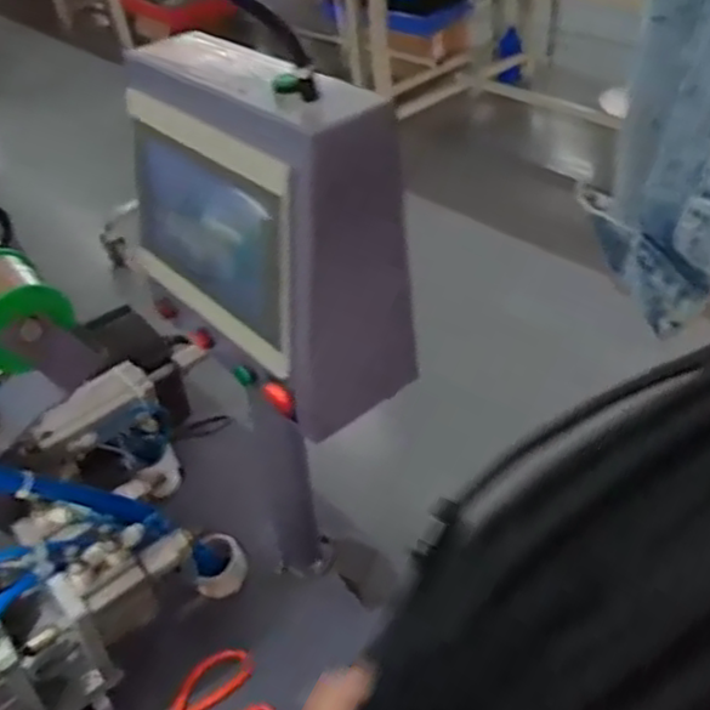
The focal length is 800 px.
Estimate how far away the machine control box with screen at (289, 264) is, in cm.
55.5
